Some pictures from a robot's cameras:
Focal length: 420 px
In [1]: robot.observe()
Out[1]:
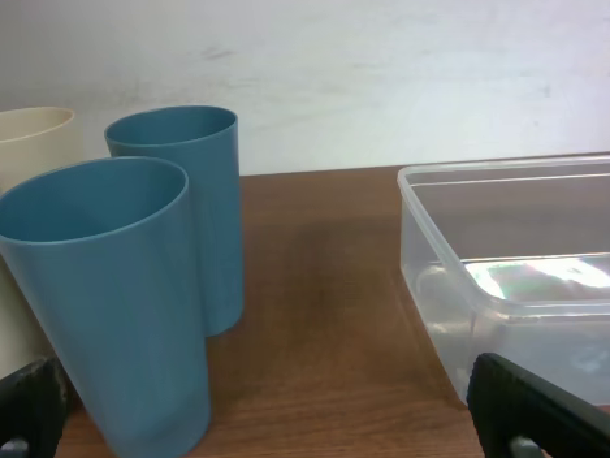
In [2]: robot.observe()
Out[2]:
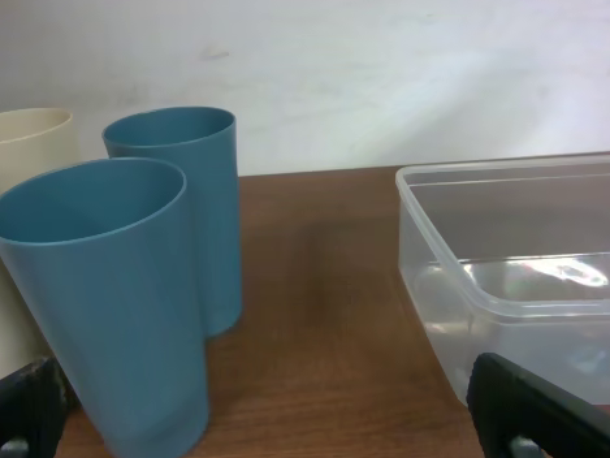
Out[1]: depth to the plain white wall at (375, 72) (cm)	58.6
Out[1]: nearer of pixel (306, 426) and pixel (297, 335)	pixel (306, 426)
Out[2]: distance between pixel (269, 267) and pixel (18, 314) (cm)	22.6
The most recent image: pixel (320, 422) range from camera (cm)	27.5
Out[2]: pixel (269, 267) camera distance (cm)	42.4
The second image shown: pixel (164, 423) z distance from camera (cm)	22.9
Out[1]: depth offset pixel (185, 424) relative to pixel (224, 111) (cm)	-7.0
